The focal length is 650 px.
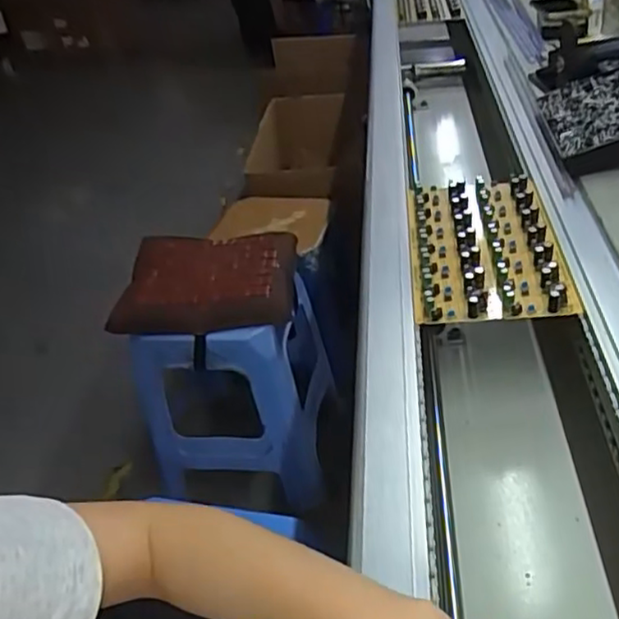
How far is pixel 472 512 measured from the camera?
52.6cm

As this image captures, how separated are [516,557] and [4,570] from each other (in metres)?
0.35

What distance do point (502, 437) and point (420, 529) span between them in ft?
0.79

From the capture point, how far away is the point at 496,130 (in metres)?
1.31

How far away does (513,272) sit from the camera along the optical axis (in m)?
0.61

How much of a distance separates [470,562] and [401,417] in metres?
0.14

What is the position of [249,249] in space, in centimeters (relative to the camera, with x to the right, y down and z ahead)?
(-10.3, -10.3, 126.4)

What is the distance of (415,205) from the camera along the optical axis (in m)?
0.74

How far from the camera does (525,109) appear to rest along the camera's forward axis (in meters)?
0.91

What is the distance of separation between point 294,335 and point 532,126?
0.70m

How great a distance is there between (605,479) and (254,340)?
0.67 meters

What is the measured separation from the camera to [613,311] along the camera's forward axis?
52.9 cm

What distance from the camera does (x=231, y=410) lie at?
1.60m

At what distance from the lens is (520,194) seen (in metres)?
0.72

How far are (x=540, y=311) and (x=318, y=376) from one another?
0.87 m

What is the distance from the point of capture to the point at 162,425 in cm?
125.7

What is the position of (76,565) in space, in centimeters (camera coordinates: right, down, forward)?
(-11.0, 12.5, 31.5)

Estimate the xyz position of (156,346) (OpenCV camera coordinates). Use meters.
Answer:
(-0.263, 0.076, 1.197)
